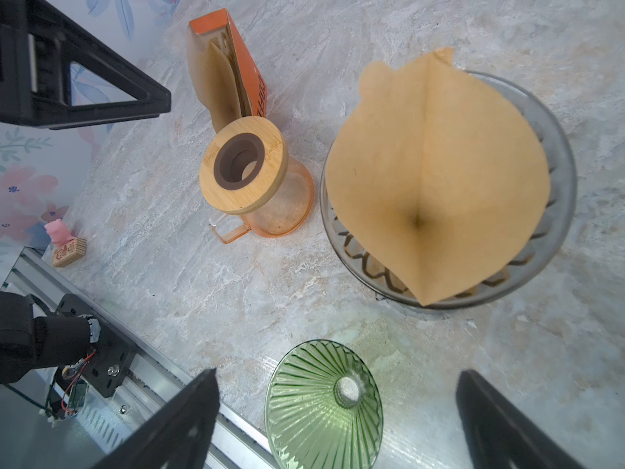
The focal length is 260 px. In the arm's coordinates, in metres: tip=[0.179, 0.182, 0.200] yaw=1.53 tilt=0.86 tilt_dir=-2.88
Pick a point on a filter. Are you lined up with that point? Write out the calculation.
Filter: pixel (434, 174)
Going straight down, the gripper lands at: (397, 351)
Gap right in the image: about 0.046 m
Gap up in the image: about 0.101 m
Image right, in the arm's axes = (cos(yaw), sin(yaw)) = (cos(1.53), sin(1.53)) = (0.041, 0.999)
Image up, in the arm's axes = (-sin(yaw), cos(yaw)) = (-0.999, 0.041)
Move = gap right * image right + gap up * image up = 0.046 * (0.041, 0.999) + 0.101 * (-0.999, 0.041) = (-0.099, 0.050) m
New position = tip + move = (0.179, 0.182) + (-0.099, 0.050) = (0.080, 0.232) m
Distance to move = sqrt((-0.099)^2 + 0.050^2) = 0.111 m
Lined up (within 0.02 m)? 0.111 >= 0.02, so no
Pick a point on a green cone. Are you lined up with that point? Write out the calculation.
Green cone: pixel (320, 409)
Going straight down, the gripper lands at: (397, 351)
Gap right in the image: about -0.072 m
Gap up in the image: about -0.047 m
Image right, in the arm's axes = (cos(yaw), sin(yaw)) = (cos(1.53), sin(1.53)) = (0.041, 0.999)
Image up, in the arm's axes = (-sin(yaw), cos(yaw)) = (-0.999, 0.041)
Move = gap right * image right + gap up * image up = -0.072 * (0.041, 0.999) + (-0.047) * (-0.999, 0.041) = (0.044, -0.074) m
New position = tip + move = (0.179, 0.182) + (0.044, -0.074) = (0.223, 0.108) m
Distance to move = sqrt(0.044^2 + (-0.074)^2) = 0.086 m
Lined up (within 0.02 m)? 0.086 >= 0.02, so no
